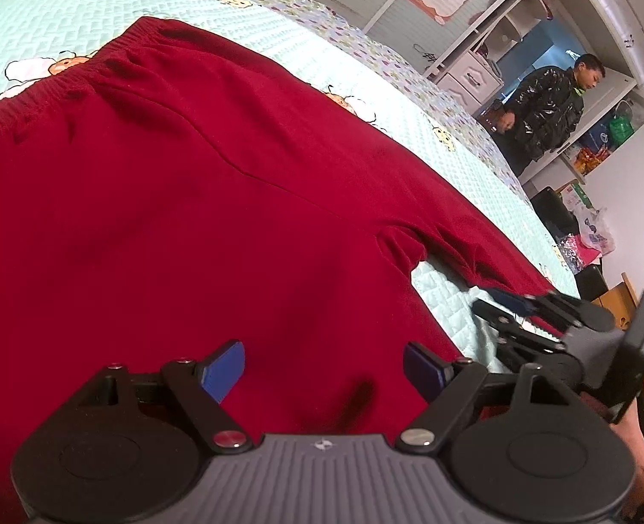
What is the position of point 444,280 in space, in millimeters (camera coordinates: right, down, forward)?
(116, 17, 285)

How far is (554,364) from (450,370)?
15.7 cm

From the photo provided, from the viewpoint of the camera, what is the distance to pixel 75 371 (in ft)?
0.290

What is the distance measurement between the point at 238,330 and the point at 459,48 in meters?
2.407

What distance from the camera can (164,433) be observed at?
0.185 feet

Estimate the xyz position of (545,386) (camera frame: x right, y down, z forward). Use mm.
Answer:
(66, 36, 71)

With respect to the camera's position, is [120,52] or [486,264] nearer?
[120,52]

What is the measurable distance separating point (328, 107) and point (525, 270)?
41.3cm

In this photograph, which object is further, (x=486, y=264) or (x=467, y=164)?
(x=467, y=164)

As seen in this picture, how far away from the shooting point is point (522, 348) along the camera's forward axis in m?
0.202

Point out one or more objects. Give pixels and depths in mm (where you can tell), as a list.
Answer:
- red trousers (208, 217): 159 mm
- bed (251, 24): 420 mm
- elastic waistband (71, 74)
- dark shiny jacket (546, 106)

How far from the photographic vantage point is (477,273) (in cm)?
31.5

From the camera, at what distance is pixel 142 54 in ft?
0.649

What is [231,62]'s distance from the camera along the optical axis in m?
0.262

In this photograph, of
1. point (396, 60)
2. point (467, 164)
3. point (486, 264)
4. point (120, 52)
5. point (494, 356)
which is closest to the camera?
point (120, 52)

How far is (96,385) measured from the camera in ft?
0.234

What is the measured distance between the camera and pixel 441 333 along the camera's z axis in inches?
8.38
